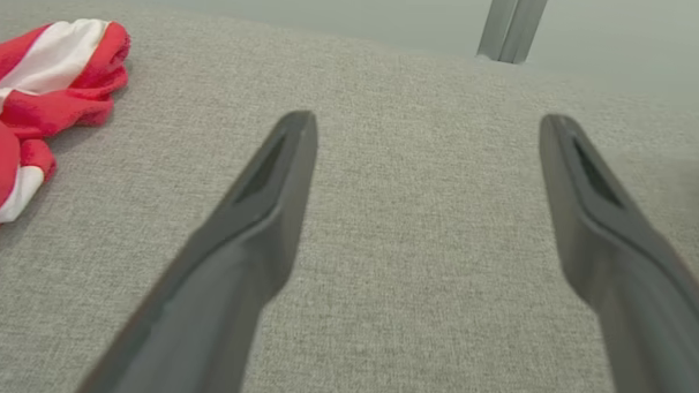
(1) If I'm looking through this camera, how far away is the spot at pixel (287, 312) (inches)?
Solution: Close to 9.3in.
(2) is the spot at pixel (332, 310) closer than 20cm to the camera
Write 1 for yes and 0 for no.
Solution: 0
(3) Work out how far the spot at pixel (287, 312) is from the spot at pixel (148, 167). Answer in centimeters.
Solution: That's roughly 10.8cm.
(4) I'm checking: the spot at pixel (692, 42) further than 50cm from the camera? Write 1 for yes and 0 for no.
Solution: 1
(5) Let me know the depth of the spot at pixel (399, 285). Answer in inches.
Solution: The spot at pixel (399, 285) sits about 10.0in away.
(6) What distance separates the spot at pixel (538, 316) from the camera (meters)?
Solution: That's 0.251m.
